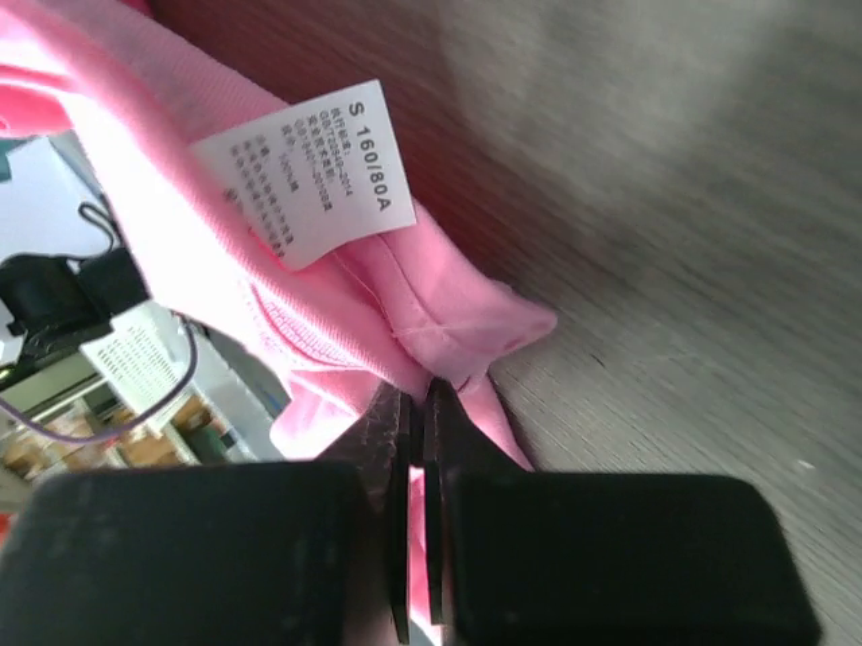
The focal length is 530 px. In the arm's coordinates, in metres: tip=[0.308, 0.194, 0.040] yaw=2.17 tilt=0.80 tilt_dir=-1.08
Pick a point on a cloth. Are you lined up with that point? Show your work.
Cloth: pixel (393, 308)
Spot straight below the gripper: (487, 337)
Offset right in the image ≈ -0.012 m
Offset up in the image ≈ 0.021 m
Image right, in the arm's axes = (cos(yaw), sin(yaw)) = (cos(2.17), sin(2.17)) = (-0.564, 0.826)
Image up, in the arm's axes = (-sin(yaw), cos(yaw)) = (-0.826, -0.564)
Move = offset right × image right + offset up × image up = -0.012 × (-0.564, 0.826) + 0.021 × (-0.826, -0.564) = (-0.011, -0.022) m
Goal = tip + move = (0.308, 0.194) + (-0.011, -0.022) = (0.297, 0.172) m
Distance to move = √((-0.011)² + (-0.022)²) = 0.025 m
Lined up (within 0.02 m)? 0.025 ≥ 0.02, so no
